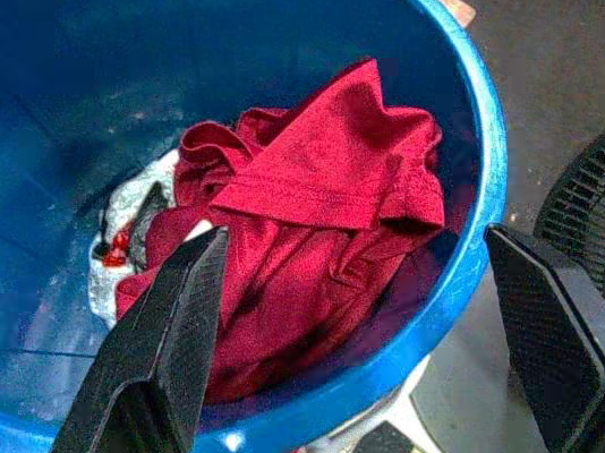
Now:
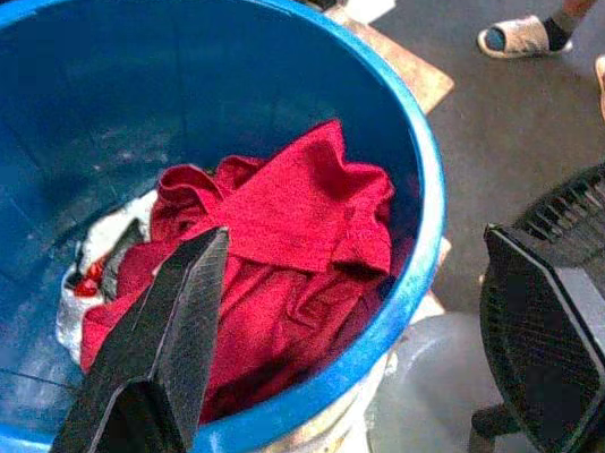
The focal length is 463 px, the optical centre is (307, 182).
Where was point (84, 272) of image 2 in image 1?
[110, 241]
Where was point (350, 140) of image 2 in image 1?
[389, 81]
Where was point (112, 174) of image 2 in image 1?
[127, 137]
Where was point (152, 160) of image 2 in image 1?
[167, 118]
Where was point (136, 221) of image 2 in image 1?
[158, 185]
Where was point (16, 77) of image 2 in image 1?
[9, 37]
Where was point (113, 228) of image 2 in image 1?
[135, 193]
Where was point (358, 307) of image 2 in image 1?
[406, 264]
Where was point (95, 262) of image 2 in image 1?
[121, 230]
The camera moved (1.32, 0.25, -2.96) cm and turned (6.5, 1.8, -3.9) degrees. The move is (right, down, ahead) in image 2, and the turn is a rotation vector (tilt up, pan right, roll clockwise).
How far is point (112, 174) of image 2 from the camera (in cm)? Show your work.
Match in image 1: (127, 137)
Lens distortion: small
Without the rotation = (127, 137) rotated by (-6.5, -1.8, 3.9) degrees = (113, 177)
Disparity in y = 177 - 174 = 3 px, too small to triangulate
Estimated depth ≈ 44.3 cm
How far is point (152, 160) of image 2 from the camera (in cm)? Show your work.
Match in image 1: (167, 118)
Lens distortion: small
Without the rotation = (167, 118) rotated by (-6.5, -1.8, 3.9) degrees = (155, 161)
Disparity in x = 155 - 152 = 3 px, too small to triangulate
Estimated depth ≈ 46.0 cm
